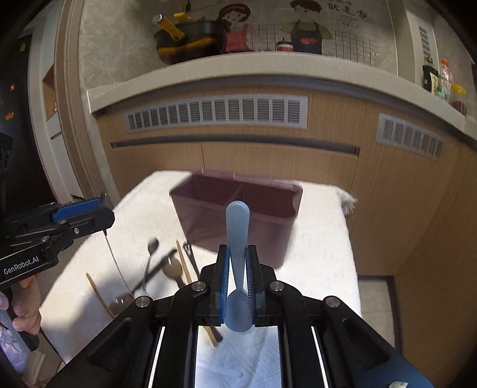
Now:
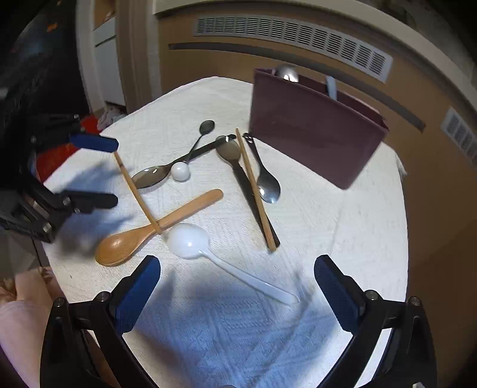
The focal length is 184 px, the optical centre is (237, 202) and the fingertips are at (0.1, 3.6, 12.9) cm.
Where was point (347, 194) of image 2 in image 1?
[280, 274]
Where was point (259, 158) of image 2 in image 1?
[197, 268]
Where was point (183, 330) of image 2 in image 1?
out of view
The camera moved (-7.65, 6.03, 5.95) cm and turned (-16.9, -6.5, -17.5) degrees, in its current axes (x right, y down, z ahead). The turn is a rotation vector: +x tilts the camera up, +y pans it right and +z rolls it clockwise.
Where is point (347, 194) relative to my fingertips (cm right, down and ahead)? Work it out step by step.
Same point in image 1: (280, 274)
Lens distortion: too large to triangulate
Depth ~ 21.7 cm
Right of the camera ~ 14.9 cm
Down from the camera ~ -1.1 cm
From the fingertips = (right, down, depth) - fingertips = (14.9, -1.1, 21.7) - (0.1, 3.6, 12.9) = (14.8, -4.7, 8.8) cm
If I closed now, would that point be between the fingertips? no
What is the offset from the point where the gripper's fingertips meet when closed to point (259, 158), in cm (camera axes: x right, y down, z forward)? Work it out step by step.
Same point in image 1: (197, 268)
Lens distortion: too large to triangulate
Depth ~ 23.7 cm
Right of the camera ~ 2.9 cm
Down from the camera ~ -5.9 cm
From the fingertips = (right, down, depth) - fingertips = (2.9, -5.9, 23.7) - (0.1, 3.6, 12.9) = (2.8, -9.5, 10.8) cm
If I closed now, would that point be between the fingertips? no
